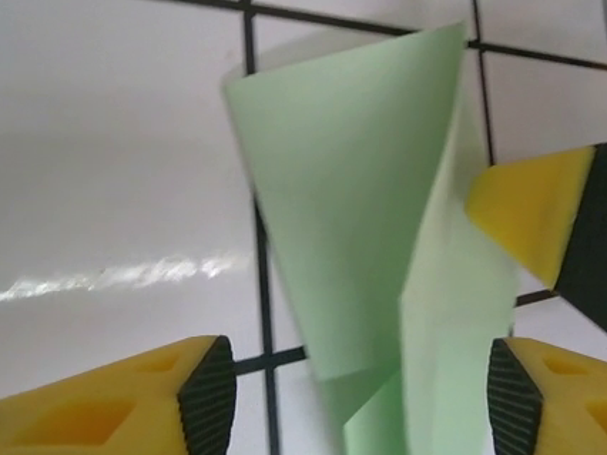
The distance separating the plane near (x=364, y=227) from the fingertips is 3.4 inches.
